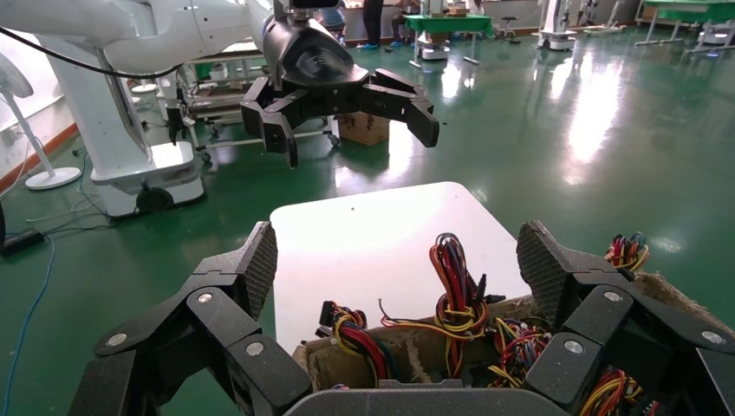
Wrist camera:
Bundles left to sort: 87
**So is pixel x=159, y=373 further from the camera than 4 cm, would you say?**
Yep

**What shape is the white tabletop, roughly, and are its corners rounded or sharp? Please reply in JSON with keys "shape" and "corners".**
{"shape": "rectangle", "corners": "rounded"}

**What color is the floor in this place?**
Shiny green

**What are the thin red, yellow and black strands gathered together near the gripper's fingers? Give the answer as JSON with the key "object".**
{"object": "bundles of wires"}

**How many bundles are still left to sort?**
87 bundles

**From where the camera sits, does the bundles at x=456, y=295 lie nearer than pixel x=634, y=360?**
Nope

